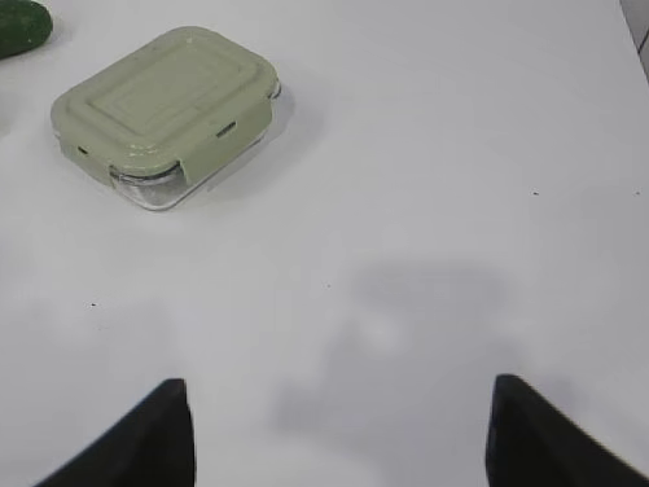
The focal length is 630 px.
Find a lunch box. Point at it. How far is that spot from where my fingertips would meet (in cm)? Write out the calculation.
Where the fingertips would meet: pixel (338, 420), depth ~ 12.1 cm
Lunch box: pixel (167, 115), depth ~ 41.1 cm
Forward = object depth - fingertip depth = 41.1 - 12.1 = 29.0 cm
Right of the fingertips ~ -11.3 cm
Down from the fingertips ~ -13.6 cm
Total distance = sqrt(forward**2 + right**2 + down**2) = sqrt(29.0**2 + (-11.3)**2 + (-13.6)**2) = 34.0 cm
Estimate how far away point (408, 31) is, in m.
0.582
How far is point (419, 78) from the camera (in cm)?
54.3
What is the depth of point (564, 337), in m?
0.401
